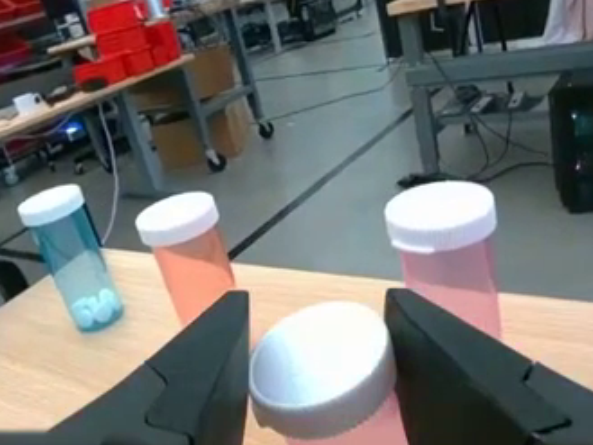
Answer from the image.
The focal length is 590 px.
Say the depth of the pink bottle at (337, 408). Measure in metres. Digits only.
0.094
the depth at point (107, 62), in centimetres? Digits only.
280.8
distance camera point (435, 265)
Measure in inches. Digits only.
5.7
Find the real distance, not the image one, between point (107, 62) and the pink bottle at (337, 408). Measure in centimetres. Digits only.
298.9
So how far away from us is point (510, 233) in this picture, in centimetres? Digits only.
223.7
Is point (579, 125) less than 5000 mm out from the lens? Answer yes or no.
yes
